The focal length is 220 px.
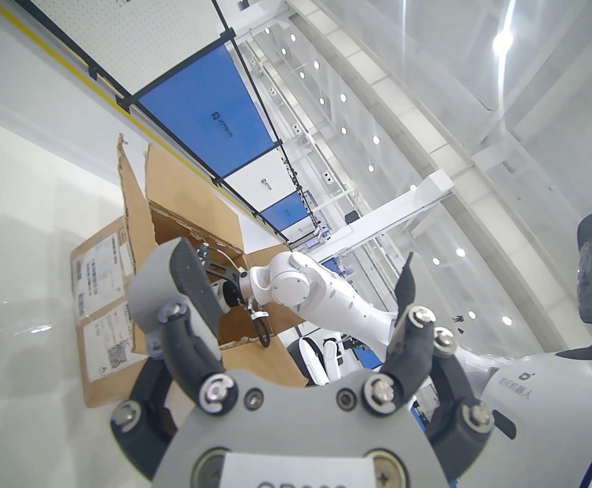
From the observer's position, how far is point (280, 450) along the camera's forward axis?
48 mm

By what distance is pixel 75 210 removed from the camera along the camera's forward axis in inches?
14.80

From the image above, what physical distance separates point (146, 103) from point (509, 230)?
5948 millimetres

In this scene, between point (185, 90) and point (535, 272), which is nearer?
point (185, 90)

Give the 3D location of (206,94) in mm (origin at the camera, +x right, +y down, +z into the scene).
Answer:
(-944, -1464, 2104)

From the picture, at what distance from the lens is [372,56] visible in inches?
198.84

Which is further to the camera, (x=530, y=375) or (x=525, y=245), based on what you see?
(x=525, y=245)

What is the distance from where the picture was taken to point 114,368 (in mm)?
257

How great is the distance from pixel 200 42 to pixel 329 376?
3.216m

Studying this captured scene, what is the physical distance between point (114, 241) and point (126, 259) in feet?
0.140

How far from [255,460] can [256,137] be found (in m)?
3.158

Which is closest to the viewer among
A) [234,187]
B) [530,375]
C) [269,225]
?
[530,375]

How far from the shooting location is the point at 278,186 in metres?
3.896

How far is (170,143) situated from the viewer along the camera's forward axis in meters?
2.365

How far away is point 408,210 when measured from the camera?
5091 millimetres

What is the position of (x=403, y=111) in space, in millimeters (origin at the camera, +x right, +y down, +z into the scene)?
(2230, -2940, 4774)

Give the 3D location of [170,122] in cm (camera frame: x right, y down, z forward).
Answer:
(-134.1, -124.4, 218.6)

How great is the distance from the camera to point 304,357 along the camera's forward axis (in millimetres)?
2118

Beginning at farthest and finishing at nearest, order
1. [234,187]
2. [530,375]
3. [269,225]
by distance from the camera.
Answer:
[269,225], [234,187], [530,375]

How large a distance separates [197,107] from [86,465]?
2674 millimetres

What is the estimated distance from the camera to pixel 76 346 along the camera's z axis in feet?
0.919

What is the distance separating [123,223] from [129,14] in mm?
2118

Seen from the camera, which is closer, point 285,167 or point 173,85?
point 173,85
